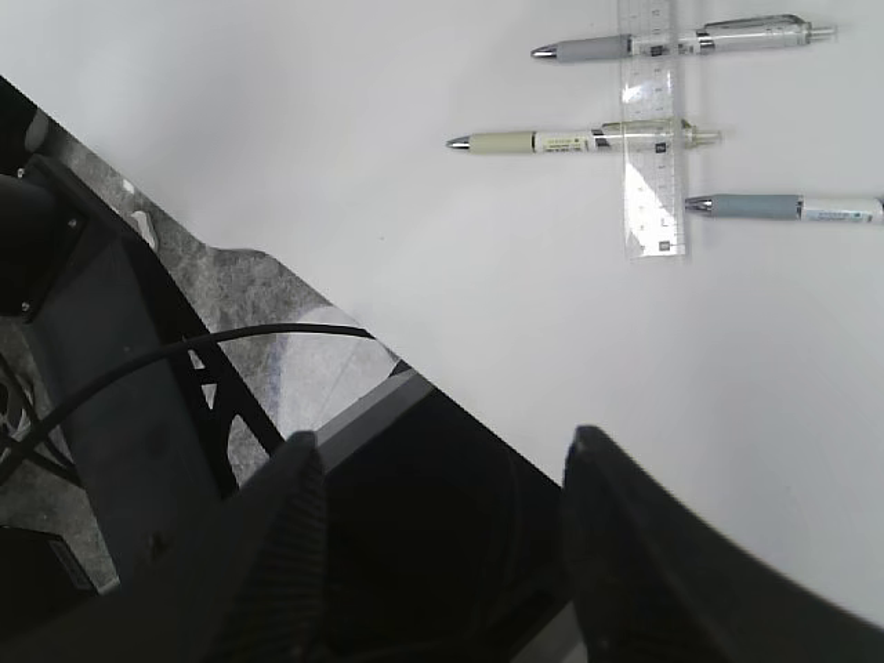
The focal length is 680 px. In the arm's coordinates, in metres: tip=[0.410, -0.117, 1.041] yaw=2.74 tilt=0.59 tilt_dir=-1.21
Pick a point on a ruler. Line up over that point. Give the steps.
Ruler: at (649, 76)
Spot straight below the gripper: (635, 349)
Gap right in the picture ≈ 0.007 m
Gap up in the picture ≈ 0.142 m
Picture right, in the arm's axes = (cos(yaw), sin(yaw)) = (cos(2.74), sin(2.74)) = (-0.920, 0.391)
Picture up, in the arm's axes = (-sin(yaw), cos(yaw)) = (-0.391, -0.920)
Move = gap right · picture right + gap up · picture up = 0.007 · (-0.920, 0.391) + 0.142 · (-0.391, -0.920) = (-0.062, -0.128) m
Target = tip + move = (0.410, -0.117) + (-0.062, -0.128) = (0.348, -0.245) m
Length of the move = √((-0.062)² + (-0.128)²) = 0.142 m
Lined up before moving (within 0.02 m)? 0.142 ≥ 0.02, so no
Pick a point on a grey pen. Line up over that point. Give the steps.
Grey pen: at (783, 31)
Spot straight below the gripper: (635, 349)
Gap right in the picture ≈ 0.069 m
Gap up in the picture ≈ 0.155 m
Picture right, in the arm's axes = (cos(yaw), sin(yaw)) = (cos(2.74), sin(2.74)) = (-0.920, 0.391)
Picture up, in the arm's axes = (-sin(yaw), cos(yaw)) = (-0.391, -0.920)
Move = gap right · picture right + gap up · picture up = 0.069 · (-0.920, 0.391) + 0.155 · (-0.391, -0.920) = (-0.124, -0.116) m
Target = tip + move = (0.410, -0.117) + (-0.124, -0.116) = (0.286, -0.233) m
Length of the move = √((-0.124)² + (-0.116)²) = 0.170 m
Lined up before moving (within 0.02 m)? 0.170 ≥ 0.02, so no
